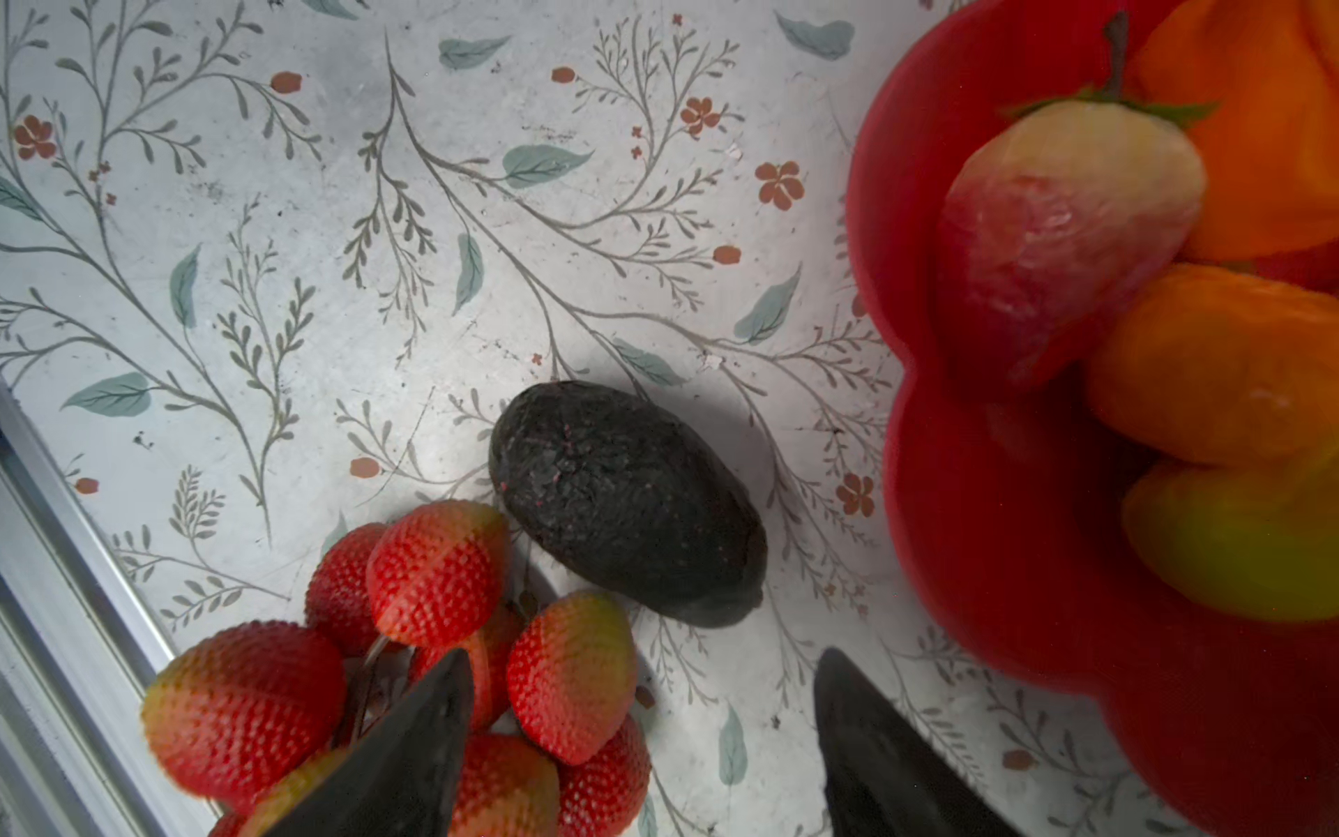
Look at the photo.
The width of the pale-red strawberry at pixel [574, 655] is 0.03 m.
